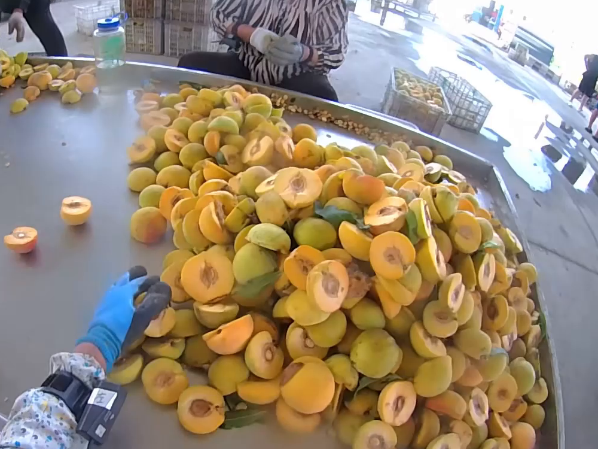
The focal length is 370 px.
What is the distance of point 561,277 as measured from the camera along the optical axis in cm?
159.7

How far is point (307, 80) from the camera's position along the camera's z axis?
1274 mm

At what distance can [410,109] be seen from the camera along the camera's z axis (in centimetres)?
190.4

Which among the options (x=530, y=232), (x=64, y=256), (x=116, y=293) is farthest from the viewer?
(x=530, y=232)

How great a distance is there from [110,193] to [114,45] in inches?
23.53

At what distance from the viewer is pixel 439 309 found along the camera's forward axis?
50.2 centimetres

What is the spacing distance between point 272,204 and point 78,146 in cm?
59.0

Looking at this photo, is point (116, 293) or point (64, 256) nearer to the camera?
point (116, 293)

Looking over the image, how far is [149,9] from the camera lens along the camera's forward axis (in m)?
2.053

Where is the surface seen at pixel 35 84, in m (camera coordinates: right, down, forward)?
(-0.856, -0.512, 0.951)

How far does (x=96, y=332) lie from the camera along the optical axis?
0.381 m

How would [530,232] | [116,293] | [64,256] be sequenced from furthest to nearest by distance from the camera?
[530,232], [64,256], [116,293]

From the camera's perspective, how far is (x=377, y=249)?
0.466 m

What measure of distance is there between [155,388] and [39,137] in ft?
2.496

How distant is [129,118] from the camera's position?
0.973 m

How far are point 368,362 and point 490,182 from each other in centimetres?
89.6

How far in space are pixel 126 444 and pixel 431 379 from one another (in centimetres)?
42.6

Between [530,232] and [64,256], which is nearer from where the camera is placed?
[64,256]

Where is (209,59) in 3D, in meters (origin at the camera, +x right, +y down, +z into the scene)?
(-0.285, -0.587, 1.179)

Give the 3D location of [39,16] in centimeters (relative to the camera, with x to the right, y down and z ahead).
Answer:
(-146.0, -134.4, 156.2)

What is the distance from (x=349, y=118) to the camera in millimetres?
1120

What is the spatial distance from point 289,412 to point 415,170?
55.7 cm
